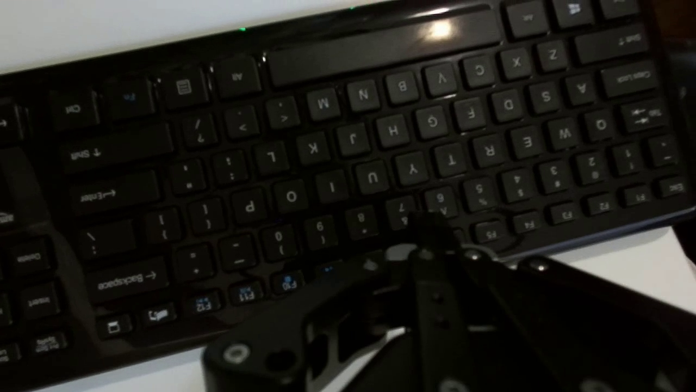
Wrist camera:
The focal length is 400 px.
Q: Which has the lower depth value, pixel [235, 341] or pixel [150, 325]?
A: pixel [235, 341]
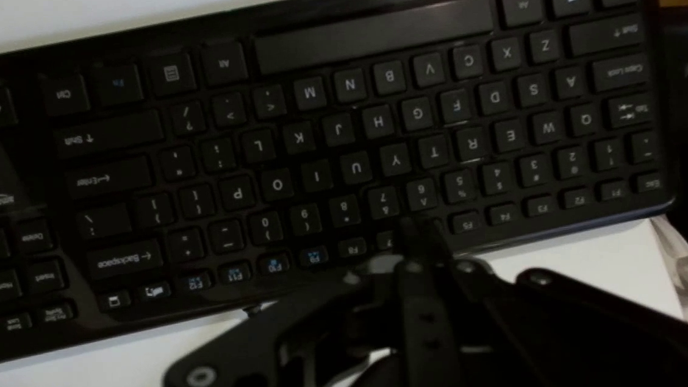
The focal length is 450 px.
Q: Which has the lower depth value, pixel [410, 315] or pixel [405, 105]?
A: pixel [410, 315]
